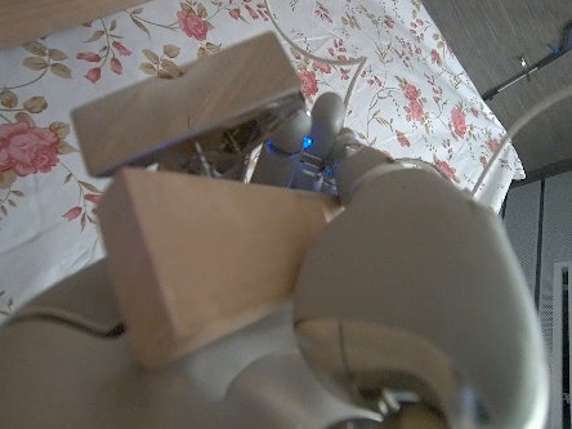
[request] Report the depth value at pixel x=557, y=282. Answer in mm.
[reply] 1322 mm
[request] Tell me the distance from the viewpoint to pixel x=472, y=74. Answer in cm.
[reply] 176.5 cm
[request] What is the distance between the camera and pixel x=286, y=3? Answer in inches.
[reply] 23.6 in
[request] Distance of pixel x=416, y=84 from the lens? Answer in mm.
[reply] 774 mm
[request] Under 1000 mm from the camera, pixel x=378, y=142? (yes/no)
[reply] yes
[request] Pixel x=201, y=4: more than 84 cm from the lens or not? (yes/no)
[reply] no
